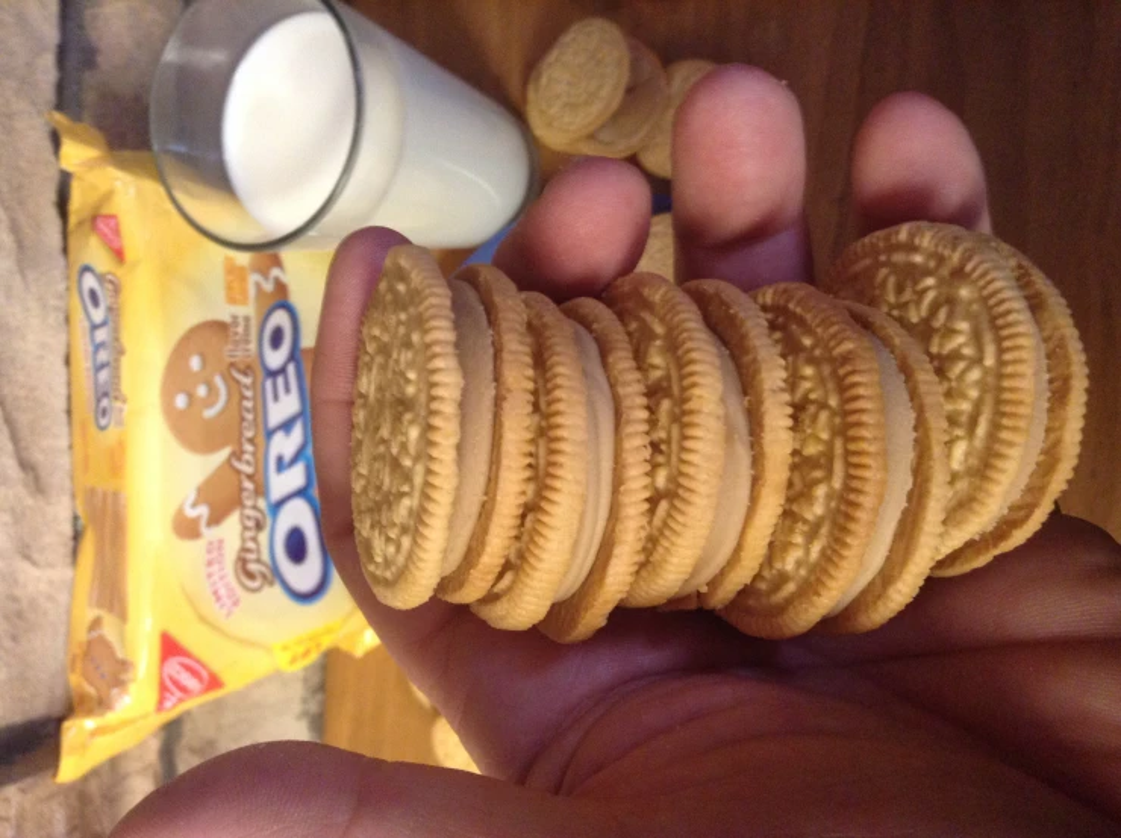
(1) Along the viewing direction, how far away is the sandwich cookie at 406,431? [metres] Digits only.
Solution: 0.13
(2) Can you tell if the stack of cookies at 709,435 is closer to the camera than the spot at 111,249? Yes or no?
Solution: Yes.
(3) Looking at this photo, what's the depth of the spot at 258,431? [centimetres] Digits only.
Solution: 20
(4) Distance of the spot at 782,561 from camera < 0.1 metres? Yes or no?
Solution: No.
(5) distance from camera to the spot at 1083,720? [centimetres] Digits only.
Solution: 14
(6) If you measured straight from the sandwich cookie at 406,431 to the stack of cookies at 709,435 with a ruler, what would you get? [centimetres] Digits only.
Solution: 4
